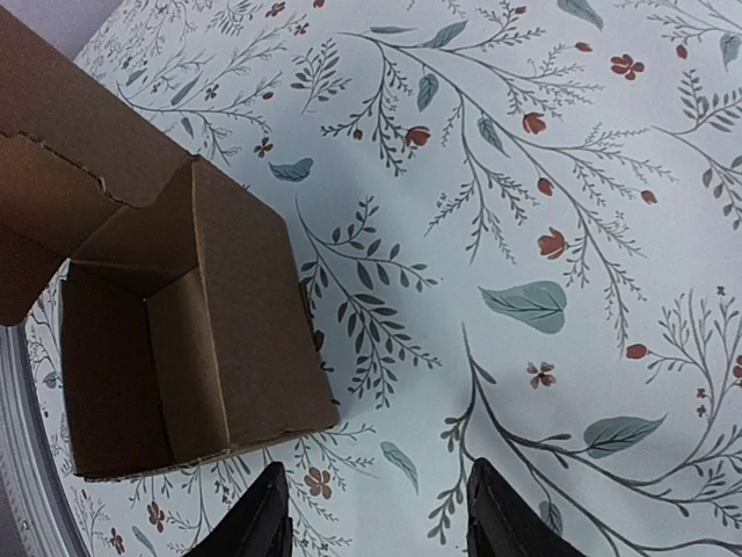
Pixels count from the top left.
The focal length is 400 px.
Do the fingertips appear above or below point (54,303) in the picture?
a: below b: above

a

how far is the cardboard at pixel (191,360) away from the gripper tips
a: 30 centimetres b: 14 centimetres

b

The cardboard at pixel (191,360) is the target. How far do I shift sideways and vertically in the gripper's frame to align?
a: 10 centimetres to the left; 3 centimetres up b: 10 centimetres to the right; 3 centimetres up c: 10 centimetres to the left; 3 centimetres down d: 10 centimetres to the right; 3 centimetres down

c

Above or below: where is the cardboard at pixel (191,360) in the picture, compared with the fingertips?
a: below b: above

b

